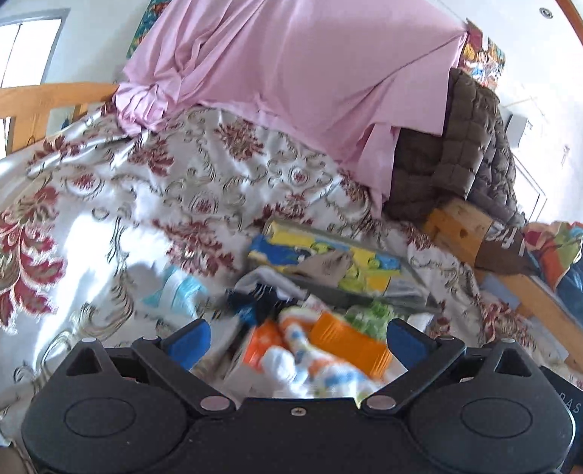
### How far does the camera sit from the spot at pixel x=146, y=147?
62.4 cm from the camera.

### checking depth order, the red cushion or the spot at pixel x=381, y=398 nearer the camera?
I don't see any red cushion in this image.

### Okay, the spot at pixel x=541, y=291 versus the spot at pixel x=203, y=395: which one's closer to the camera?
That would be the spot at pixel x=203, y=395.

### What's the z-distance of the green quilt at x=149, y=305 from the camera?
I can't find the green quilt in this picture.

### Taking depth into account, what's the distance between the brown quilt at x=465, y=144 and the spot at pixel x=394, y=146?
25.5 cm or so.

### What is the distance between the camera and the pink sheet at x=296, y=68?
Close to 100.9 cm.

